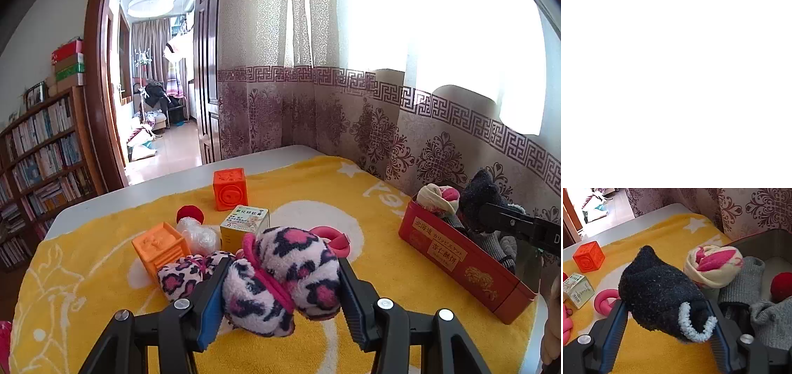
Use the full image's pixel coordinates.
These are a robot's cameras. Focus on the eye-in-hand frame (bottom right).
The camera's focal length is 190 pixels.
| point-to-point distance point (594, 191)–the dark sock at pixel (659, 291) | 412.7 centimeters. |
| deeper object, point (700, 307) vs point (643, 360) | Point (643, 360). |
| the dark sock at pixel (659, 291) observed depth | 10.7 centimeters. |
